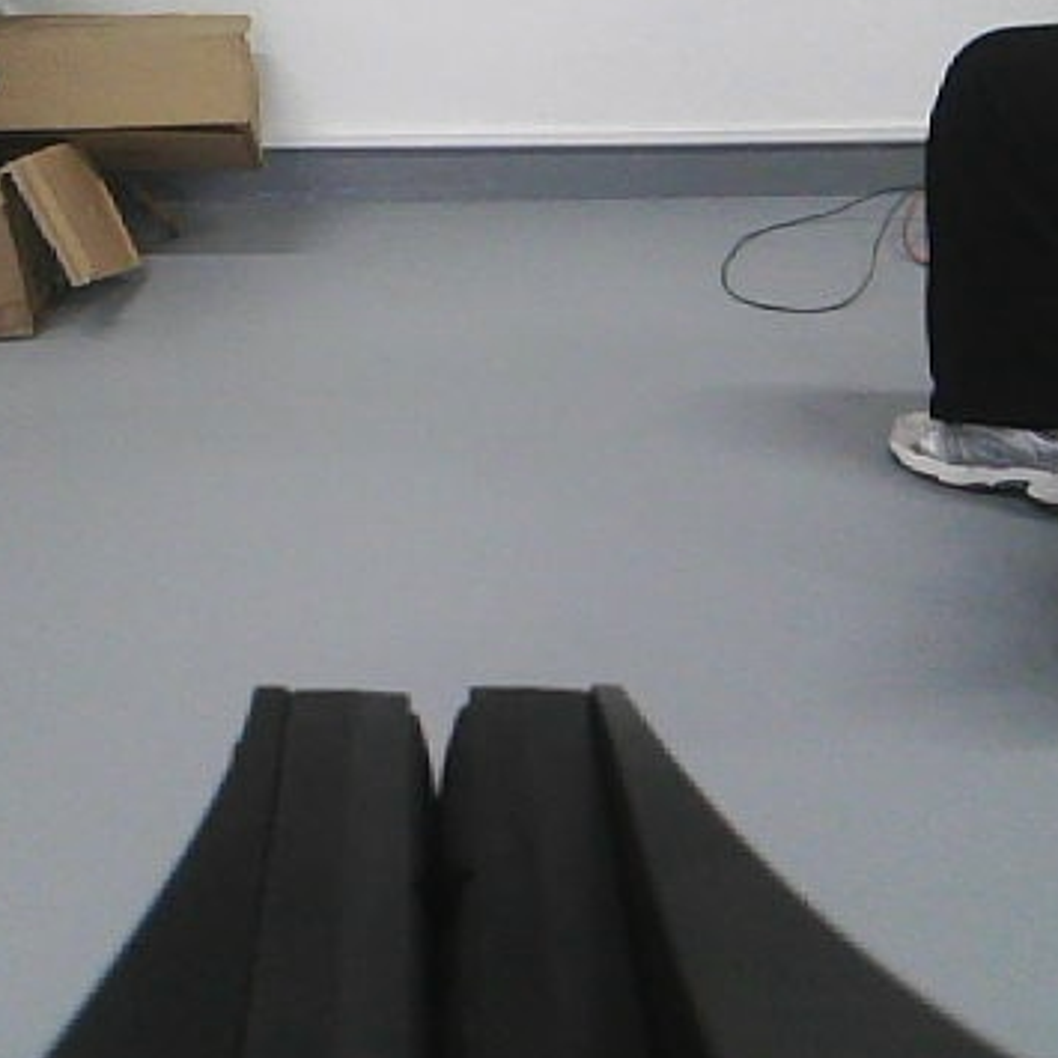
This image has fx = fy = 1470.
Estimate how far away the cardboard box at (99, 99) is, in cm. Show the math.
Physical size ≈ 24.1 cm
Edges: (99, 16), (99, 162)
Size in the image = 162 - 16 = 146 px
Depth = focal length · physical size / size in the image = 1470 · 24.1 / 146 = 242.7 cm
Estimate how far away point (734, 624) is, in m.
1.609
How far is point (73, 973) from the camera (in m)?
1.212
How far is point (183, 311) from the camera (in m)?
2.328
